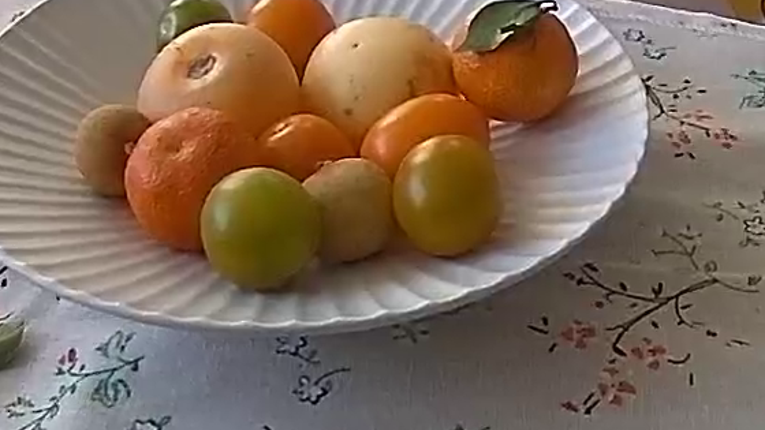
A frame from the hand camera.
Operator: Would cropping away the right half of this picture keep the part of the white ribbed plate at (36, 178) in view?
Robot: yes
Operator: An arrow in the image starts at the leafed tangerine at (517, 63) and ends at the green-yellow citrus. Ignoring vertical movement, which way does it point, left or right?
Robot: left
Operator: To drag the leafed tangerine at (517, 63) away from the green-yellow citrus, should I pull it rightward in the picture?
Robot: yes
